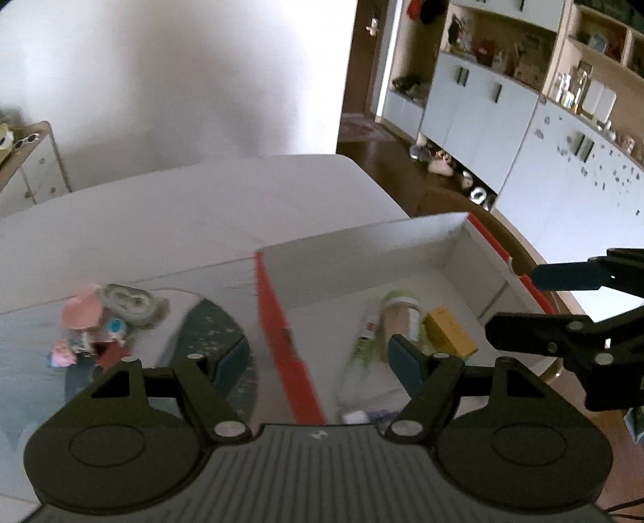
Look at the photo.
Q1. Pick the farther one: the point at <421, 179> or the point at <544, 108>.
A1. The point at <421, 179>.

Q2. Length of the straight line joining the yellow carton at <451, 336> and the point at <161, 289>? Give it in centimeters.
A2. 35 cm.

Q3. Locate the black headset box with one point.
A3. I don't see a black headset box.

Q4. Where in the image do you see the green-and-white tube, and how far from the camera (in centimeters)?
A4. <364, 342>, 32 cm

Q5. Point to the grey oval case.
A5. <129, 304>

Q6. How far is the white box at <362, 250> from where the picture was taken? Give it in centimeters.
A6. 35 cm.

